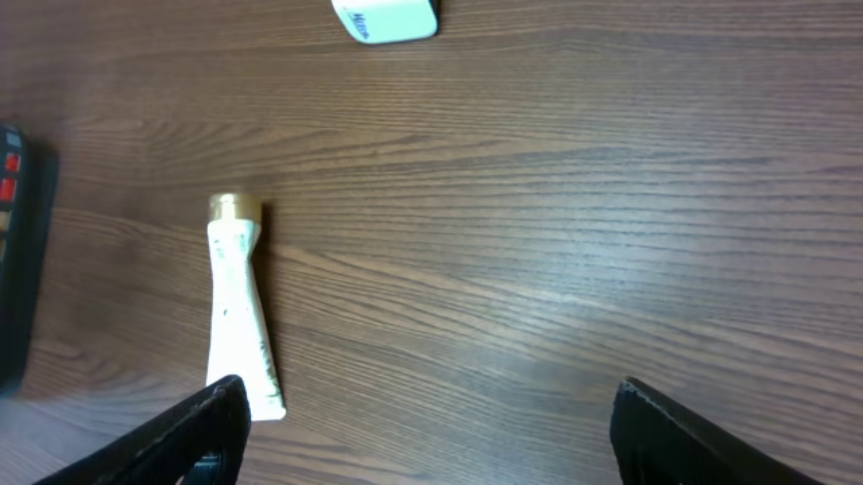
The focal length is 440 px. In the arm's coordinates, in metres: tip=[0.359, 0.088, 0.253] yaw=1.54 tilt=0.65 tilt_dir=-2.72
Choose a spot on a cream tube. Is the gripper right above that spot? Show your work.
Cream tube: at (240, 356)
Going straight down, the gripper lands at: (535, 332)
Error right in the picture ≈ -0.258 m
Error up in the picture ≈ -0.027 m
Picture right, in the arm's axes = (cos(yaw), sin(yaw)) = (cos(1.54), sin(1.54)) = (0.031, 1.000)
Picture up, in the arm's axes = (-sin(yaw), cos(yaw)) = (-1.000, 0.031)
Move = error right × picture right + error up × picture up = -0.258 × (0.031, 1.000) + (-0.027) × (-1.000, 0.031) = (0.019, -0.259) m
Goal = tip + move = (0.359, 0.088) + (0.019, -0.259) = (0.378, -0.171) m
Length of the move = √(0.019² + (-0.259)²) = 0.260 m
Lined up (within 0.02 m)? 0.260 ≥ 0.02, so no
